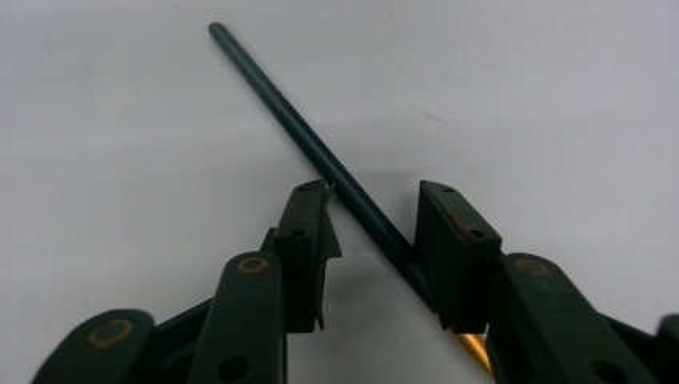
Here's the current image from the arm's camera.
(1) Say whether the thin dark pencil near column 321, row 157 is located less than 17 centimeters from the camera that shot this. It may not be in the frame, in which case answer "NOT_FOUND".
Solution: Yes
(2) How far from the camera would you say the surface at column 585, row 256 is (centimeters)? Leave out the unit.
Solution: 11.2
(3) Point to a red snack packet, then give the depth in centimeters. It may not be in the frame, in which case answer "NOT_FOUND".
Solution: NOT_FOUND
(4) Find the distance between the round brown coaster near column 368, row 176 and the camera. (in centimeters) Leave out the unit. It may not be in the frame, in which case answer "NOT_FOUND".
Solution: NOT_FOUND
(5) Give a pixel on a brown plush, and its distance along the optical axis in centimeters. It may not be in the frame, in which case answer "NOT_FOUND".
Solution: NOT_FOUND
